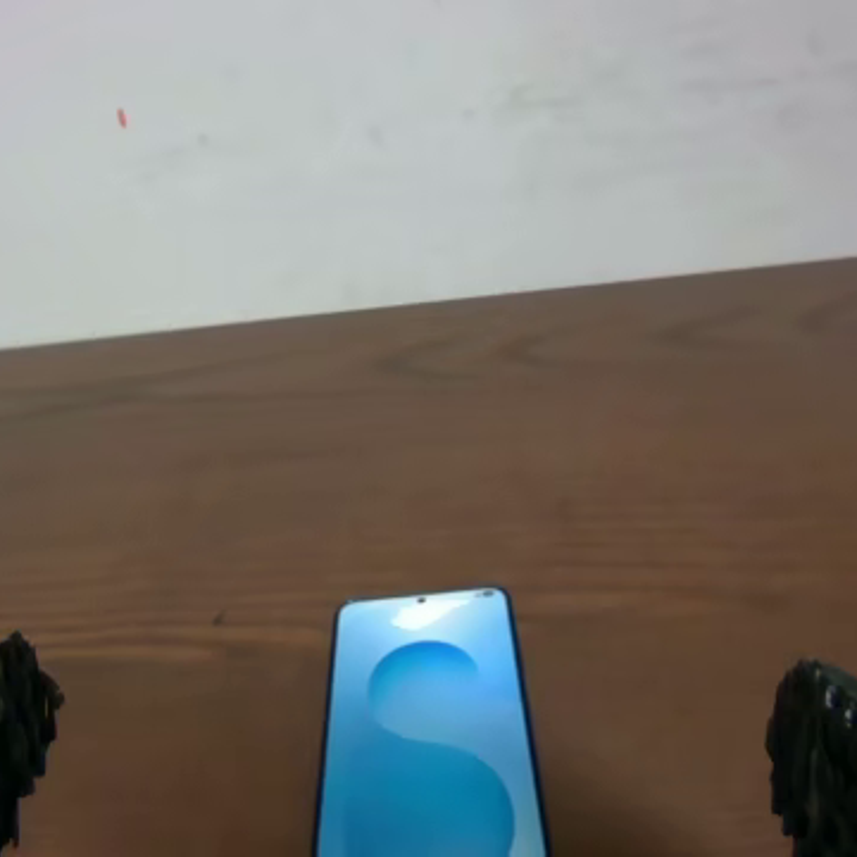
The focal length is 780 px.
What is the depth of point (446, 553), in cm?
36.5
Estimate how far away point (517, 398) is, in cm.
47.7
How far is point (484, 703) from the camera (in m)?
0.282
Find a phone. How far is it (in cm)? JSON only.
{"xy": [432, 782], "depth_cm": 25.8}
